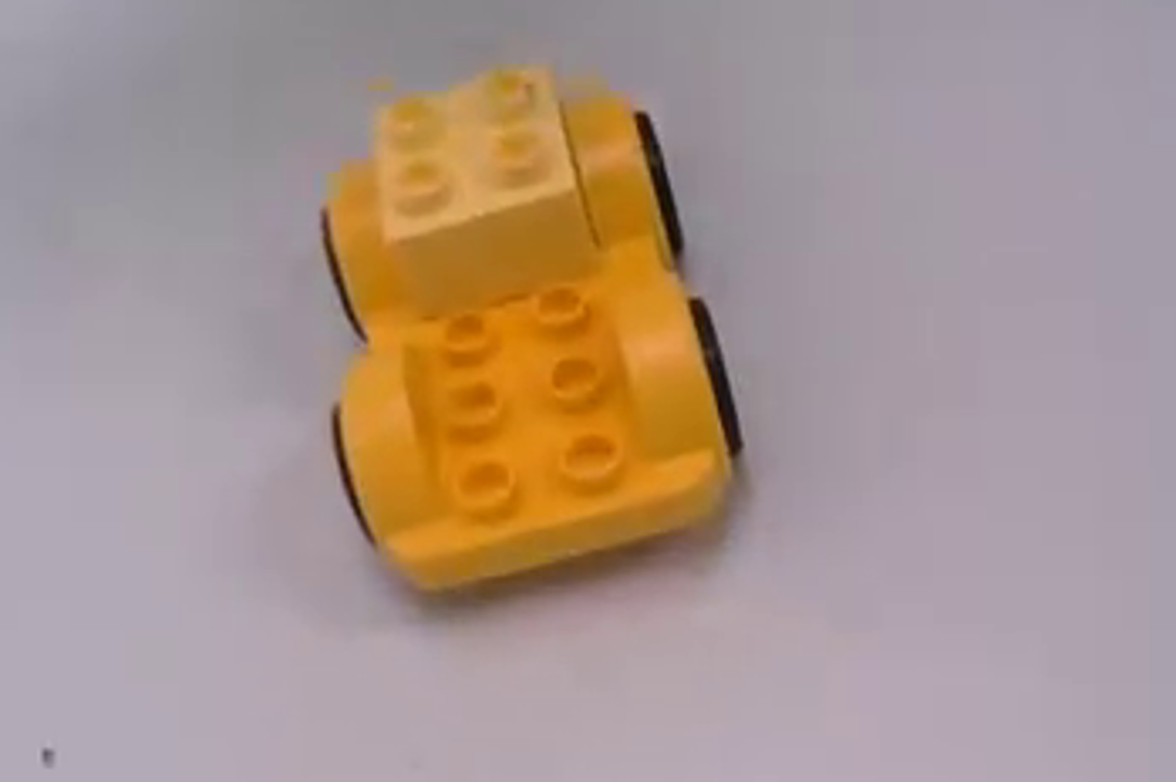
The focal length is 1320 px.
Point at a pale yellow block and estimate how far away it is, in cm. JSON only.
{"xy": [476, 176], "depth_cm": 20.6}
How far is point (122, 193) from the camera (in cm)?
29.0
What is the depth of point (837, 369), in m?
0.22
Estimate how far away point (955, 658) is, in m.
0.19
